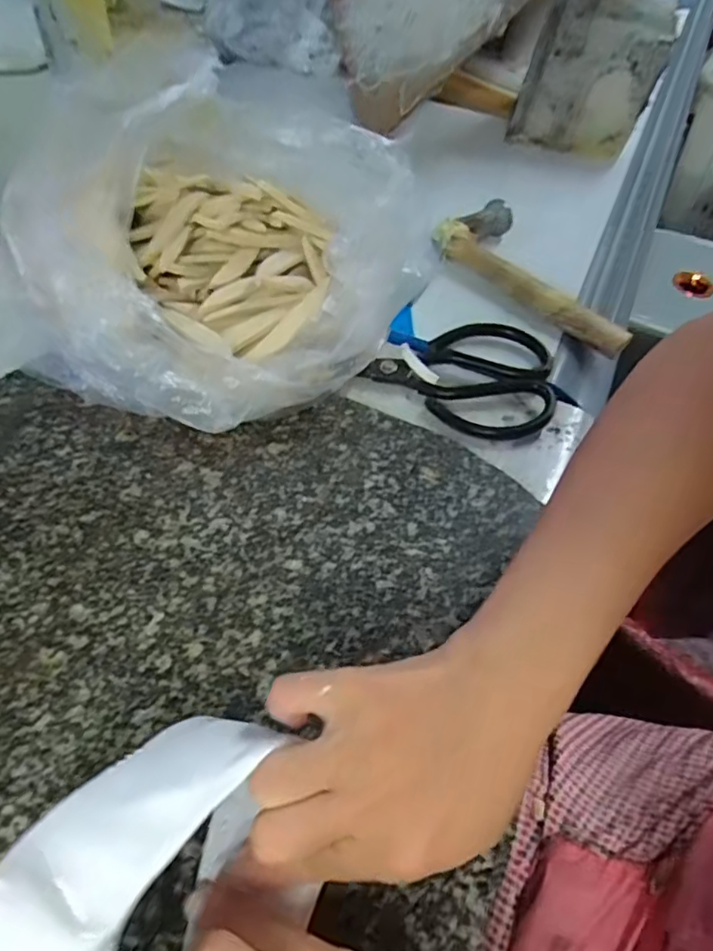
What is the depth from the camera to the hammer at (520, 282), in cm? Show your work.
Edges: (470, 215), (610, 357)
Real size across the view ≈ 16.0 cm
Size in the image = √((610 - 470)² + (357 - 215)²) = 199 px
Focal length ≈ 610 px
Distance = focal length · real size / size in the image = 610 · 16.0 / 199 = 49.0 cm
